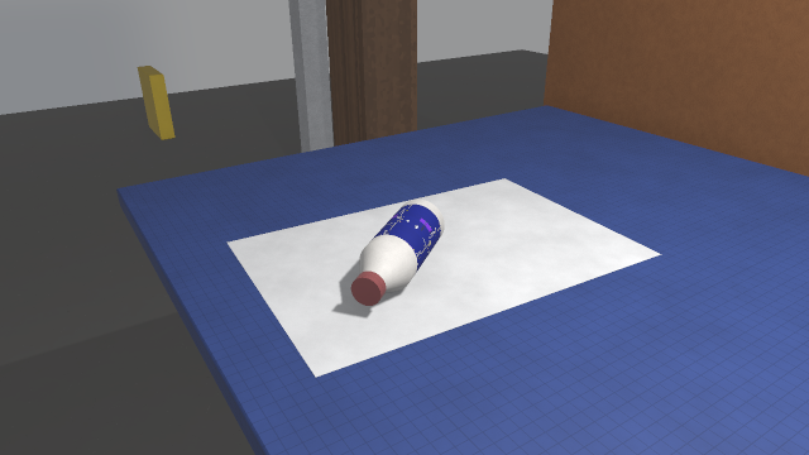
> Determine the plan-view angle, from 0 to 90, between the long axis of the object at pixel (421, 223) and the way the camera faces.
20°
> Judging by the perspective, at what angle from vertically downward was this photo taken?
64°
